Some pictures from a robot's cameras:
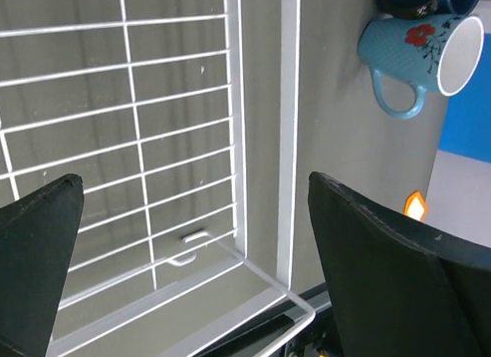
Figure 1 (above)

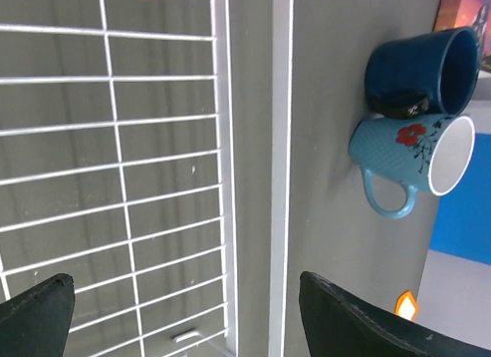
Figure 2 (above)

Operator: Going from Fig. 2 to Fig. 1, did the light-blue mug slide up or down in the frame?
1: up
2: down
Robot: 1
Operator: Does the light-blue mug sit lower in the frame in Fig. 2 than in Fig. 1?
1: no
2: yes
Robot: 2
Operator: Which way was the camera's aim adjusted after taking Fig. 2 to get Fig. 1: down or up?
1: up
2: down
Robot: 2
